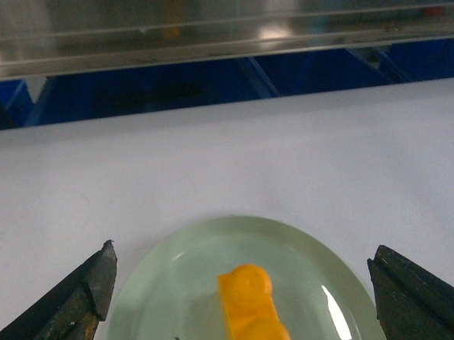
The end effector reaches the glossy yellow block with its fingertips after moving 1 inch to the right, 3 inches down and 1 inch forward.
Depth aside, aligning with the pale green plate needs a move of 2 inches to the left and 5 inches down.
